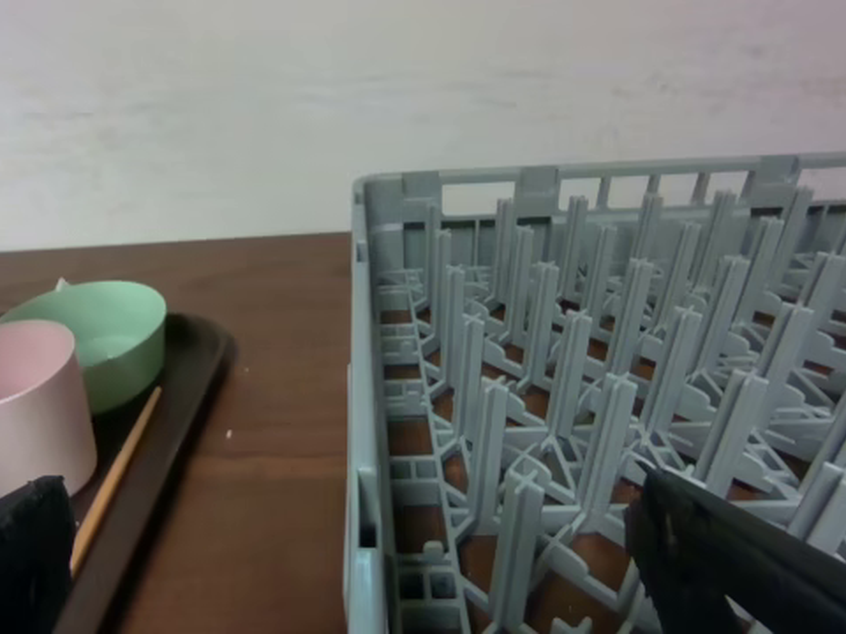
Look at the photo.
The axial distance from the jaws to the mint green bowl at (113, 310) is 32.3 centimetres.
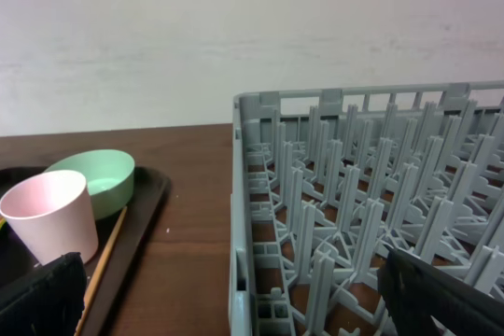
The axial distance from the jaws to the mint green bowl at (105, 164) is 32.3 centimetres.
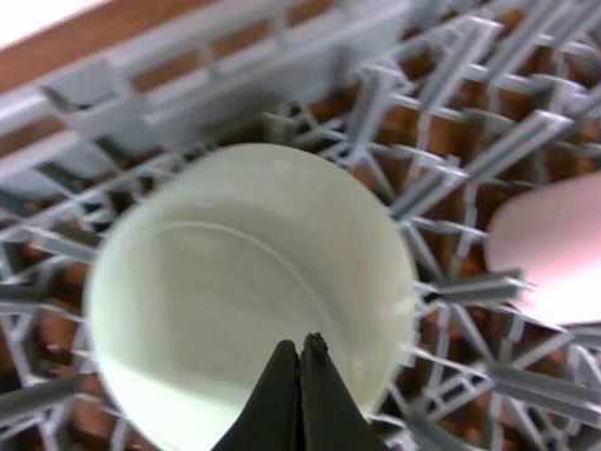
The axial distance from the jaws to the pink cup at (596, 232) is 7.7 centimetres.
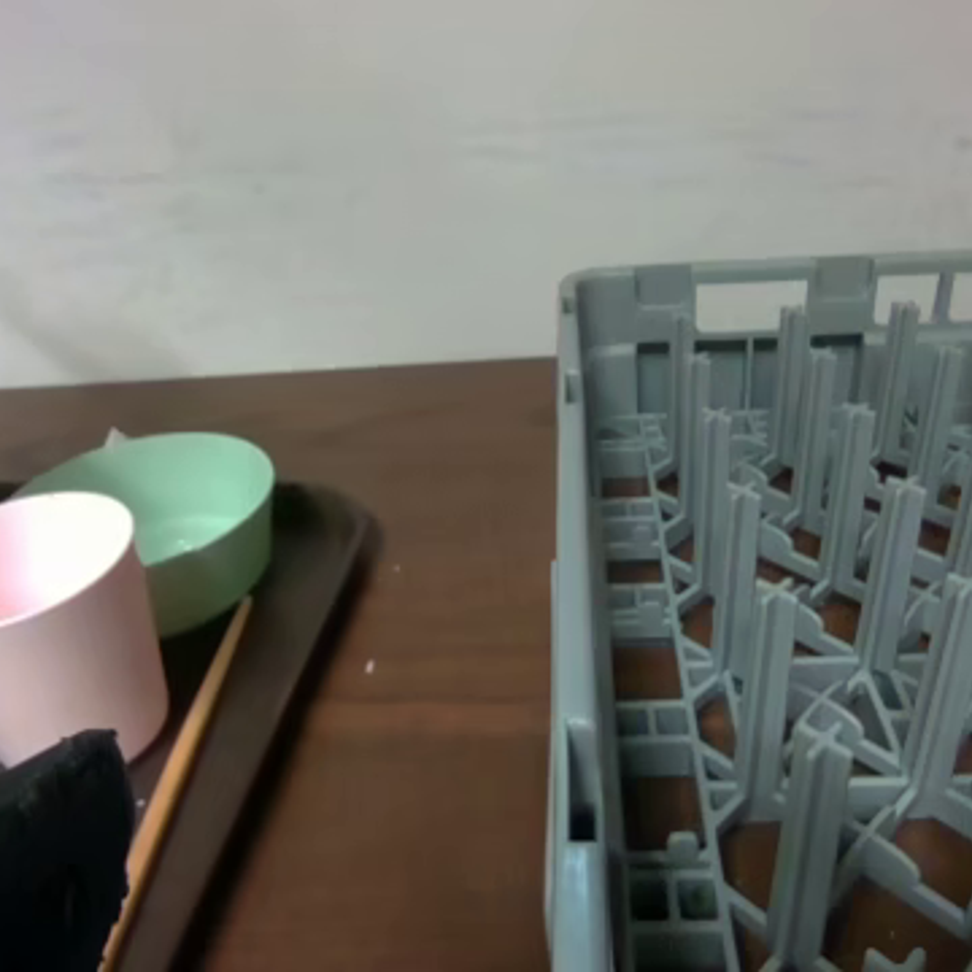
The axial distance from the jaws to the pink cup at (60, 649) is 14.7 centimetres.
